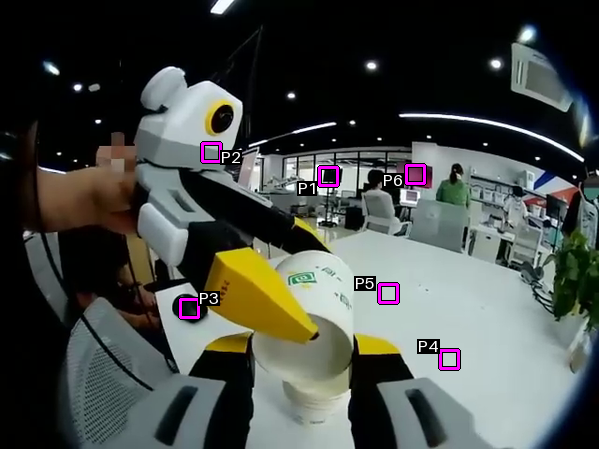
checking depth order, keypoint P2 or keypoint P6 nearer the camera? Keypoint P2
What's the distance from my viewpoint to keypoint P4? About 24 cm
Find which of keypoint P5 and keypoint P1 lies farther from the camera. Keypoint P1
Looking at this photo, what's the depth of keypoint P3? About 36 cm
